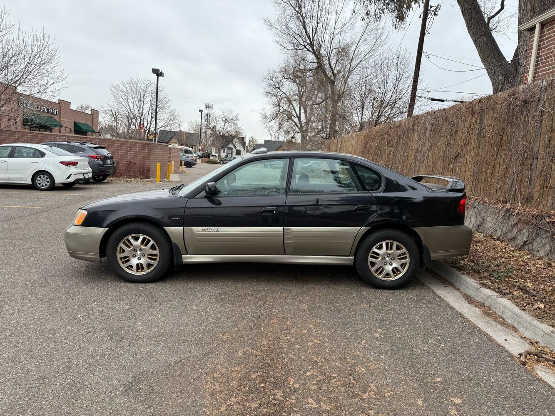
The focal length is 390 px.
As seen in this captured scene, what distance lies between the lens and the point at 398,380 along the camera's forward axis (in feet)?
8.98

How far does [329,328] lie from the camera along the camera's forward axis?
3504 mm

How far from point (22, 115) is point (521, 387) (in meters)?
23.8

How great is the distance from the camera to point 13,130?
17.9m

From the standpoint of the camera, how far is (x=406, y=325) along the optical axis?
3.62m

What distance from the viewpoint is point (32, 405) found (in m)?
2.34

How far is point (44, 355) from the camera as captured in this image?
2916 millimetres

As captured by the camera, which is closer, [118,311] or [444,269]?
[118,311]

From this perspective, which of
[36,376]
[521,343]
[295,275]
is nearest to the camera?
[36,376]

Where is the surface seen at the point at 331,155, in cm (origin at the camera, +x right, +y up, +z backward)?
(65, 64, -473)

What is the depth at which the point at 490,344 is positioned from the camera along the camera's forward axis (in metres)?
3.33

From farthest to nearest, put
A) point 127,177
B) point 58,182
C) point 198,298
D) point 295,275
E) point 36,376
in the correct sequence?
1. point 127,177
2. point 58,182
3. point 295,275
4. point 198,298
5. point 36,376

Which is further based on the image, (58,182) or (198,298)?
(58,182)

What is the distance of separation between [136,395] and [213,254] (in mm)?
2138

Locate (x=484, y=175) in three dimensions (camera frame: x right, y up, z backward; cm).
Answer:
(371, 59, -700)

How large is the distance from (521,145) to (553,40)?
4.30m

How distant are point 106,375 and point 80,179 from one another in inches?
470

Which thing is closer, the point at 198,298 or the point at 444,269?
the point at 198,298

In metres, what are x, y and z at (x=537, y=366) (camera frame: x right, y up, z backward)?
(2.00, -1.22, -3.00)

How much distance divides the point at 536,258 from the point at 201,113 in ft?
238

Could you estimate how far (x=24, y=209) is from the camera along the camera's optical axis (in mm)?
9016

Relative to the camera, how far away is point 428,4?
1712 cm

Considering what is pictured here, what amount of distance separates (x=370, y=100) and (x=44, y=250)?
26220mm
